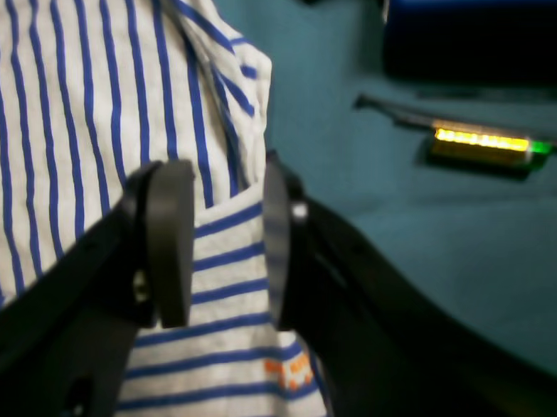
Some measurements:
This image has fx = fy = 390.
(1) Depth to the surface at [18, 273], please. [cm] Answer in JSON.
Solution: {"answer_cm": 22.6}
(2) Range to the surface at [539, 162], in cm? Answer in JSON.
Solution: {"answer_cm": 20.7}
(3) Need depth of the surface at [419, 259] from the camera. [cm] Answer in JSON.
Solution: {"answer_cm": 21.3}
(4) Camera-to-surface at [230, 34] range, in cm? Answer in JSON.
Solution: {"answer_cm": 23.0}
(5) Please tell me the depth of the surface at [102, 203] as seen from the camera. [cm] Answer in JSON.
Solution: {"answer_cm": 22.9}
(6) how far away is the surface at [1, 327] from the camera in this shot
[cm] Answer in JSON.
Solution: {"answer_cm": 5.5}
